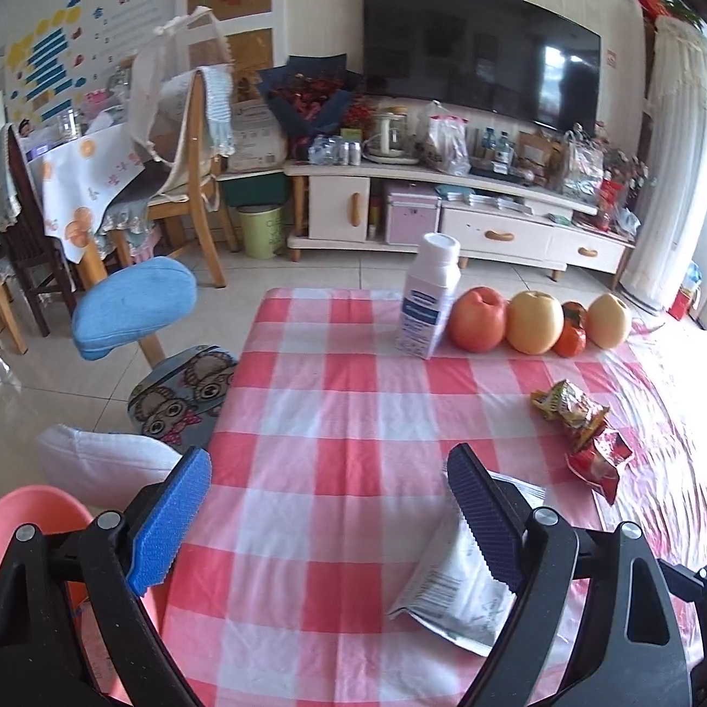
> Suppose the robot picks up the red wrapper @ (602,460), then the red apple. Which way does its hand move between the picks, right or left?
Left.
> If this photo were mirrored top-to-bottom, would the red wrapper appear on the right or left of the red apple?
Right.
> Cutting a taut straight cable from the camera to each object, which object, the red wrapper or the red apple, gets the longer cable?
The red apple.
